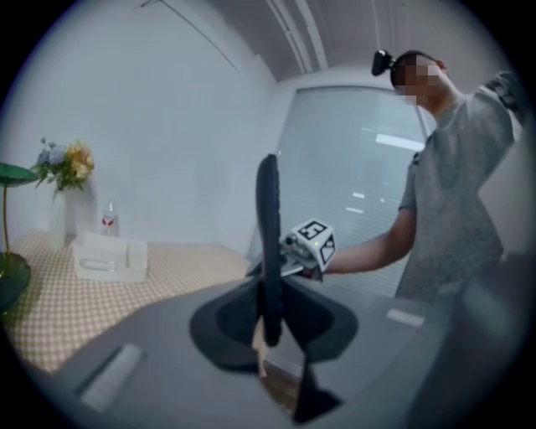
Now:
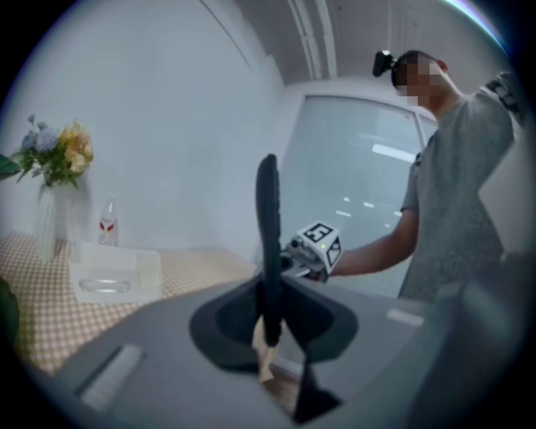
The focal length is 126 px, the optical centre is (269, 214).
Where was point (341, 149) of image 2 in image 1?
[334, 140]
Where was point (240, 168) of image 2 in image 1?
[234, 167]
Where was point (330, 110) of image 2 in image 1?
[323, 101]
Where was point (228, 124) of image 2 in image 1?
[218, 125]
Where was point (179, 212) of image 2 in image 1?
[174, 209]
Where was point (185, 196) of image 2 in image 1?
[179, 195]
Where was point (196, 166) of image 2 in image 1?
[188, 167]
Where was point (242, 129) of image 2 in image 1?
[234, 129]
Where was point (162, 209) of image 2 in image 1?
[158, 206]
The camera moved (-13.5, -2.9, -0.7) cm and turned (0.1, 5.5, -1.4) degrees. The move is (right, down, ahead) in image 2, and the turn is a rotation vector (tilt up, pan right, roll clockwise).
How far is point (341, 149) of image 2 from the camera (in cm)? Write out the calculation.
Same point in image 1: (334, 140)
Lens distortion: too large to triangulate
Depth by eye ≈ 78.6 cm
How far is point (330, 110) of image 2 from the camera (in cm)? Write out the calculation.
Same point in image 1: (323, 101)
Lens distortion: too large to triangulate
Depth by eye ≈ 87.0 cm
